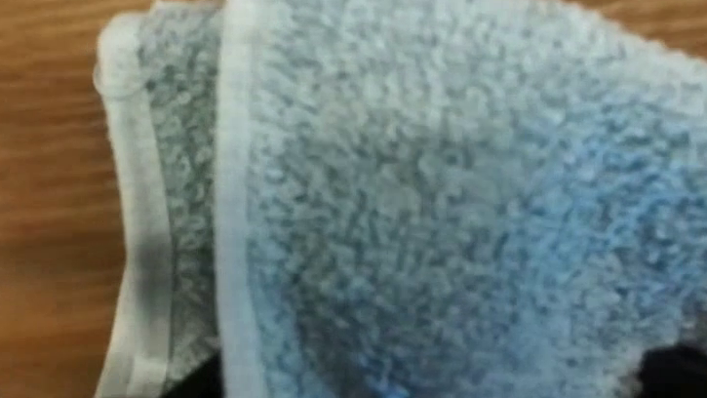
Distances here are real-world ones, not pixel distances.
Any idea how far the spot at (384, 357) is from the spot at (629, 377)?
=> 4.4 cm
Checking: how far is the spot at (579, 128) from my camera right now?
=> 11.4 cm
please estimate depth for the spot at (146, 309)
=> 13.1 cm
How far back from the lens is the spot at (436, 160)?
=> 11.5 cm
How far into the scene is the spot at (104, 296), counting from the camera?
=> 14.0 cm
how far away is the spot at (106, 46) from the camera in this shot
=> 12.2 cm
